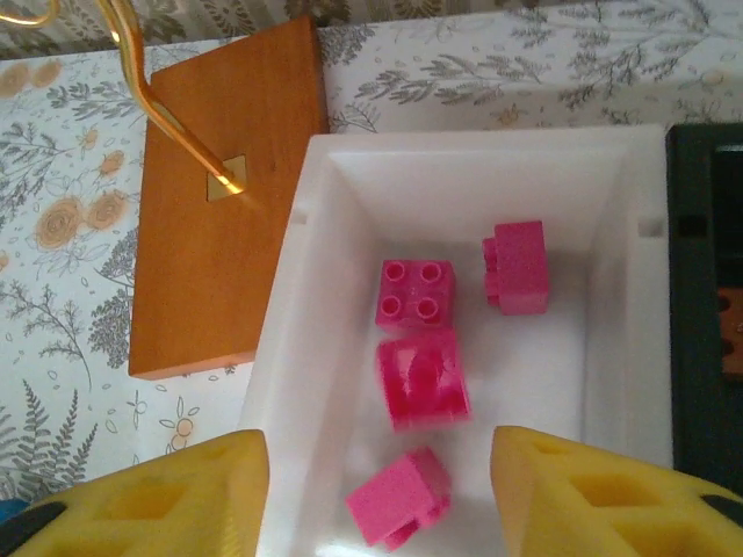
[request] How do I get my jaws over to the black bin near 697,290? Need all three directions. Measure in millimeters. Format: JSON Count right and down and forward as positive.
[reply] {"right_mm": 85, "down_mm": -18, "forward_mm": 37}
